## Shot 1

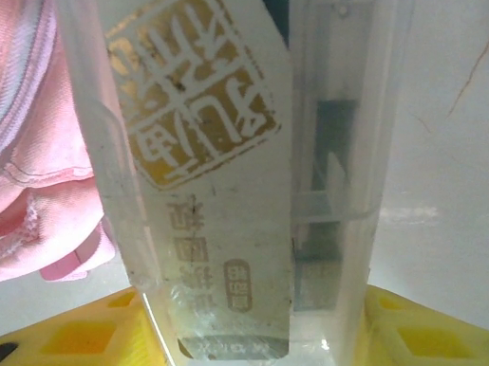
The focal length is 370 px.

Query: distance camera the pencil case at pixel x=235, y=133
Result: About 6.2 cm from the camera.
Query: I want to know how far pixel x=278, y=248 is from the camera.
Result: 7.2 cm or so.
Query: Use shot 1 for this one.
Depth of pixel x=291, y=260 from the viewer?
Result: About 7.3 cm from the camera.
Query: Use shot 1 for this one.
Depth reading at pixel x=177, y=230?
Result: Pixel x=177, y=230 sits about 7.0 cm away.
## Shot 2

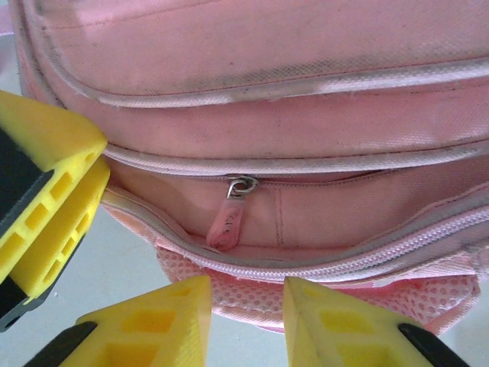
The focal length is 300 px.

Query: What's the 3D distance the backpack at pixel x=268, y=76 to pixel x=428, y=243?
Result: Roughly 7.7 cm in a straight line.
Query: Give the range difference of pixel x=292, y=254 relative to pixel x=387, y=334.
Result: Roughly 5.8 cm.
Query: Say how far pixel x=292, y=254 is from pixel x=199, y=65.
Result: About 8.0 cm apart.
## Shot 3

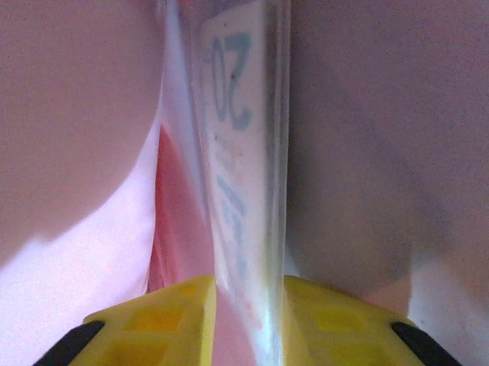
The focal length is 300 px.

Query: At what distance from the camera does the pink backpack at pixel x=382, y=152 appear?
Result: The pink backpack at pixel x=382, y=152 sits about 5.7 cm away.
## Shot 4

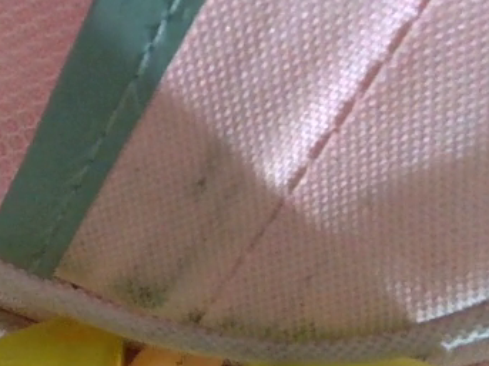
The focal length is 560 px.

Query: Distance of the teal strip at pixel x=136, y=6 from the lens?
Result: The camera is 5.4 cm from the teal strip at pixel x=136, y=6.
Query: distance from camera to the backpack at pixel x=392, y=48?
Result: Approximately 5.9 cm.
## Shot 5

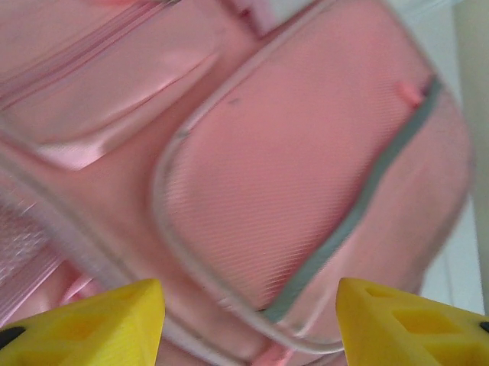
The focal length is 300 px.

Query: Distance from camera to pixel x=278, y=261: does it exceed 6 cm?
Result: Yes
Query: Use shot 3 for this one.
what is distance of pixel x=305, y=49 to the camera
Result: 6.3 cm from the camera.
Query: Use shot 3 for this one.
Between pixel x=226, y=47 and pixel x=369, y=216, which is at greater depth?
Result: The farther one is pixel x=226, y=47.
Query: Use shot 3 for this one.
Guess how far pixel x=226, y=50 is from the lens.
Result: The depth is 8.6 cm.
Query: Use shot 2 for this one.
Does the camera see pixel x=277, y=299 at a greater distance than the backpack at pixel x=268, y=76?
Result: Yes
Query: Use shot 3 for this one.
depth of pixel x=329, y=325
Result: 6.9 cm or so.
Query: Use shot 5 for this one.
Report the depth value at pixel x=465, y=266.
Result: The camera is 52.0 cm from pixel x=465, y=266.
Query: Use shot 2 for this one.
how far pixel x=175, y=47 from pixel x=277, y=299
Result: The distance is about 10.8 cm.
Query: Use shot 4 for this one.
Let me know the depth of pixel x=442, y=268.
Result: 7.0 cm from the camera.
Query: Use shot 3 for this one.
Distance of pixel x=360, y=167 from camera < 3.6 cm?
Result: No
